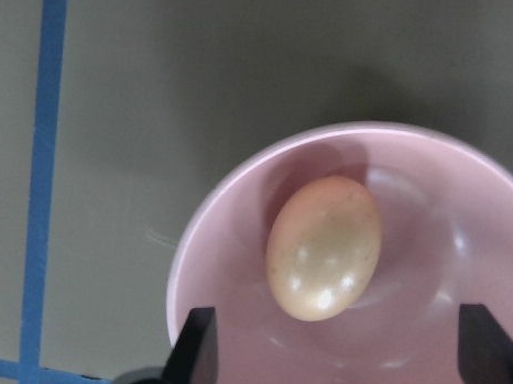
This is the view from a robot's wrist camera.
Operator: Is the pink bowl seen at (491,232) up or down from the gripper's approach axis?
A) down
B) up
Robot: B
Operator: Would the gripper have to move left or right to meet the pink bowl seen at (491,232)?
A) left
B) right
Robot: B
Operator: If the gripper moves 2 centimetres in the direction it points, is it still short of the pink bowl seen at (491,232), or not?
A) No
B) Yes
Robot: B
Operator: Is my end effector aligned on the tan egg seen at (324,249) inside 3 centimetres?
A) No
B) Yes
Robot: B
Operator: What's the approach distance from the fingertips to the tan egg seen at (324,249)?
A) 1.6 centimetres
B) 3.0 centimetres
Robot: B
